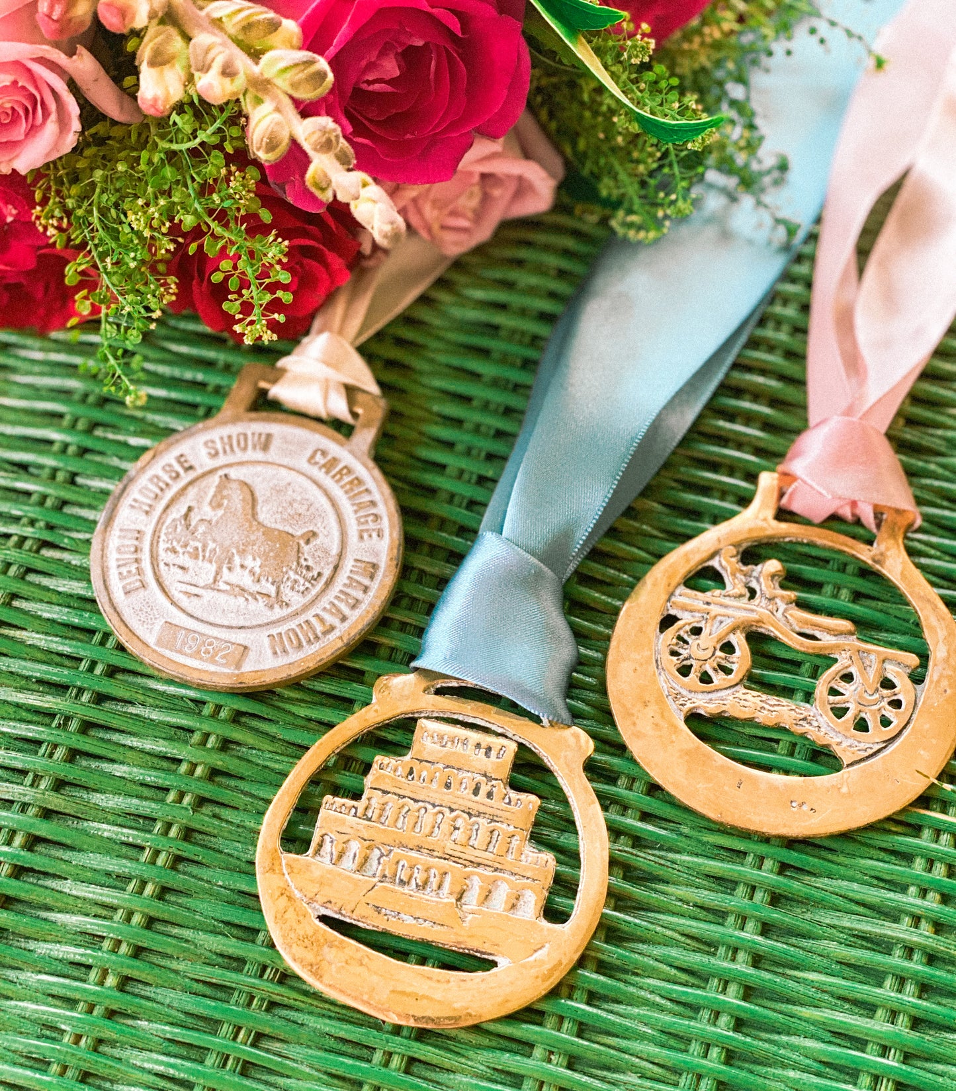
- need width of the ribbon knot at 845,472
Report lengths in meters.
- Roughly 0.030 meters.
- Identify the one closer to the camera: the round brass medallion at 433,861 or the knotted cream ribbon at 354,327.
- The round brass medallion.
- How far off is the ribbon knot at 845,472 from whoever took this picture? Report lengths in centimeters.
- Roughly 39.6 centimeters.
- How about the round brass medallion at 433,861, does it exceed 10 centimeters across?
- No.
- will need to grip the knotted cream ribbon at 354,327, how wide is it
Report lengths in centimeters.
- Roughly 2.6 centimeters.
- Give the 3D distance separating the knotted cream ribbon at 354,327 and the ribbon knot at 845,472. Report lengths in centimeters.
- Roughly 13.0 centimeters.
